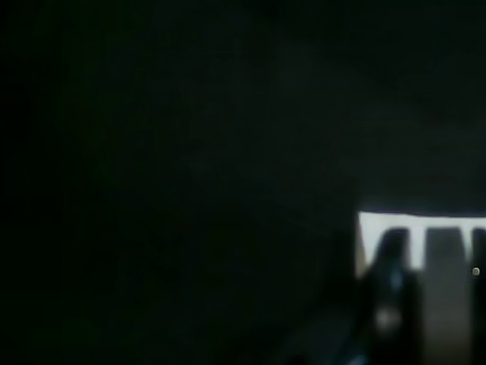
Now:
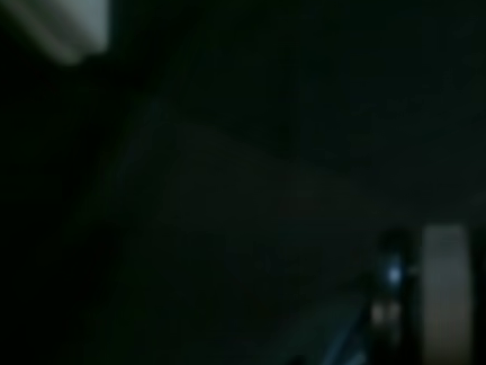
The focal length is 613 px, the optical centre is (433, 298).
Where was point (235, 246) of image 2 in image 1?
[180, 129]
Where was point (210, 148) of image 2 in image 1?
out of view
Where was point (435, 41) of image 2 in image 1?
out of view
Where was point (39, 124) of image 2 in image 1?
out of view
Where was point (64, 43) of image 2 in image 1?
out of view
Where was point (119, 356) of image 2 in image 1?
[12, 250]
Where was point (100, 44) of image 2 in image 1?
out of view
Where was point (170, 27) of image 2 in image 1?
out of view
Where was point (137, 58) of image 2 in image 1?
out of view
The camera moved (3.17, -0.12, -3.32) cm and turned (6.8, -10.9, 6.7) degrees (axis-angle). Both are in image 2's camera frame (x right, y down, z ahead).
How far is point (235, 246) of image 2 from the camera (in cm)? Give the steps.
Same point in image 1: (180, 129)
Lens distortion: small
With the camera's turn undone = (180, 129) rotated by (-6.8, 10.9, -6.7) degrees = (300, 234)
Disparity in x = 300 − 235 = 65 px
Pixels from centre = 300 − 433 = -133 px
Depth = (focal length × move right − pixels from centre × move ahead) ÷ disparity = (613 × 3.17 − (-133) × (-3.32)) ÷ 65 = (1943.21 − 441.56) ÷ 65 = 1501.65 ÷ 65 = 23.1 cm
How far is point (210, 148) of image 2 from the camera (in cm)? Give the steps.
Same point in image 1: out of view, so can't triangulate
Depth by eye ≈ 24.2 cm
